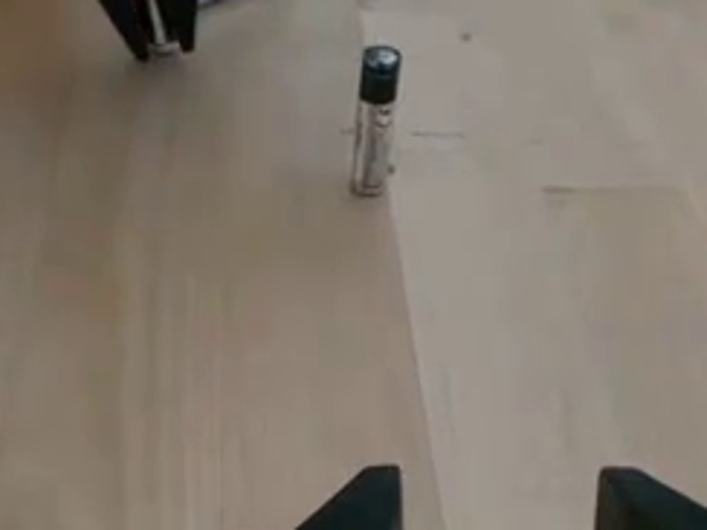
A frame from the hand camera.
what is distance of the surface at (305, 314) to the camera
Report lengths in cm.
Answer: 23.8 cm, roughly.
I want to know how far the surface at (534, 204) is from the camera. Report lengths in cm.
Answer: Estimated at 27.7 cm.
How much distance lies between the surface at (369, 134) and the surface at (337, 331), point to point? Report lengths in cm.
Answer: I get 5.9 cm.
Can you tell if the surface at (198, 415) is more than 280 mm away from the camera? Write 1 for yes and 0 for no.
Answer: 0
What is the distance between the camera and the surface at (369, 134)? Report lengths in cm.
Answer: Roughly 26.0 cm.
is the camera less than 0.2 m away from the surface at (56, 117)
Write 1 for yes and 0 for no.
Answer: 0
